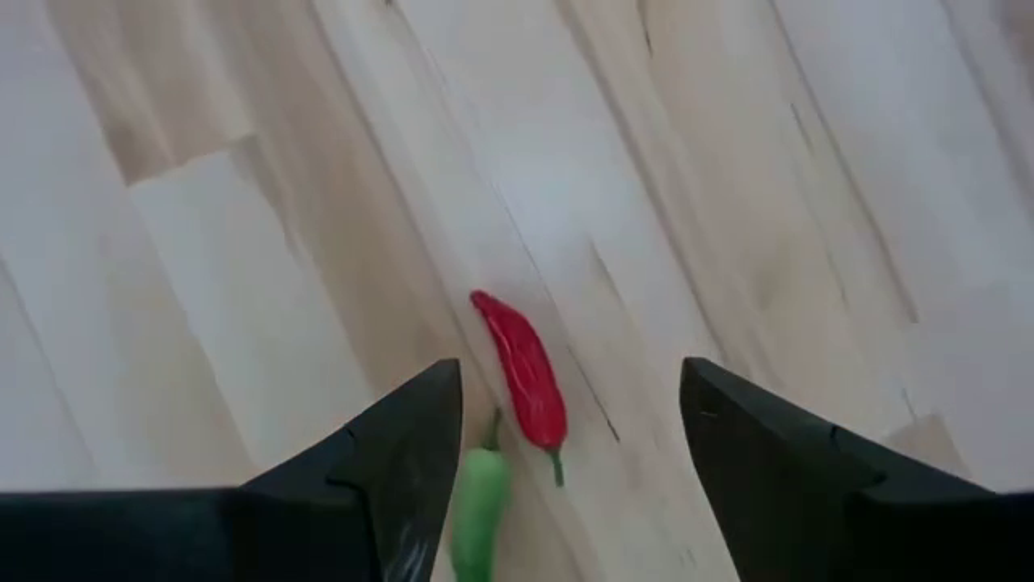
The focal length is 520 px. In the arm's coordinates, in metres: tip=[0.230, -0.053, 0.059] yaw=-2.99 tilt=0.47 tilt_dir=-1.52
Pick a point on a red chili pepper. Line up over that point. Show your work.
Red chili pepper: pixel (537, 396)
Spot straight below the gripper: (548, 372)
Error right in the picture ≈ -0.004 m
Error up in the picture ≈ -0.007 m
Picture right, in the arm's axes = (cos(yaw), sin(yaw)) = (cos(-2.99), sin(-2.99)) = (-0.989, -0.151)
Picture up, in the arm's axes = (-sin(yaw), cos(yaw)) = (0.151, -0.989)
Move = error right * picture right + error up * picture up = -0.004 * (-0.989, -0.151) + (-0.007) * (0.151, -0.989) = (0.003, 0.008) m
Target = tip + move = (0.230, -0.053) + (0.003, 0.008) = (0.233, -0.045) m
Distance to move = sqrt(0.003^2 + 0.008^2) = 0.009 m
Lined up to begin with (within 0.02 m)? 0.009 < 0.02, so yes
